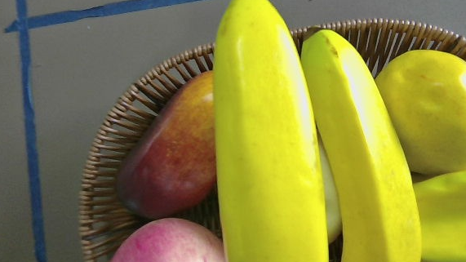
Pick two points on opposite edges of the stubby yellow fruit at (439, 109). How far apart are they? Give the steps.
Real size ~ 7.3 cm
Edge pixels: (416, 49), (463, 170)
Size in the image = sqrt((463 - 416)**2 + (170 - 49)**2) = 130 px
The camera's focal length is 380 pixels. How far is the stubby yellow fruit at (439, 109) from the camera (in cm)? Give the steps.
Depth = focal length * real size / size in the image = 380 * 7.3 / 130 = 21.3 cm
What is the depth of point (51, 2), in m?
0.321
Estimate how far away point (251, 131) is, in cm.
12.3
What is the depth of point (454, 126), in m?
0.198
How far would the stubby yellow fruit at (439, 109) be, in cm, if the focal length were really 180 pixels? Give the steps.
Depth = focal length * real size / size in the image = 180 * 7.3 / 130 = 10.1 cm
